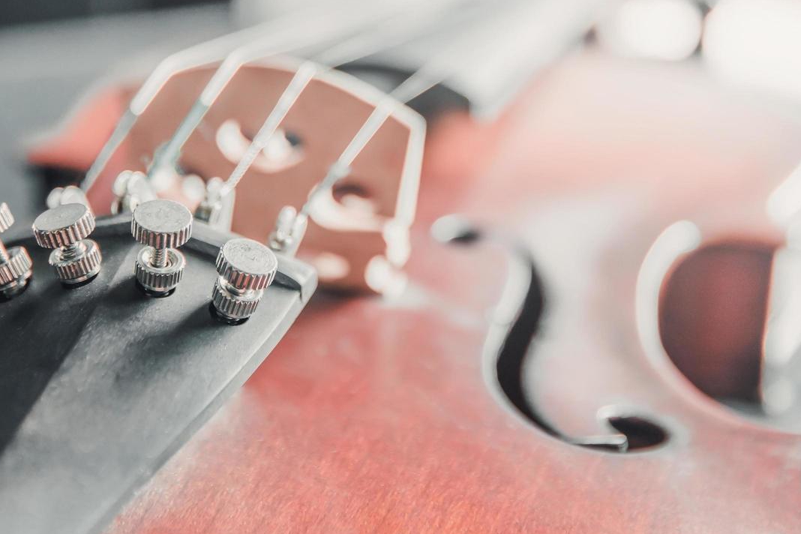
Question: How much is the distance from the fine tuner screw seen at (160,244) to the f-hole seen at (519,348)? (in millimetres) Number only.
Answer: 65

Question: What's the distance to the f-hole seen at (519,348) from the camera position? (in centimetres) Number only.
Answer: 17.8

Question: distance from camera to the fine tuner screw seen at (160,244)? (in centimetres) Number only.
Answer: 13.7

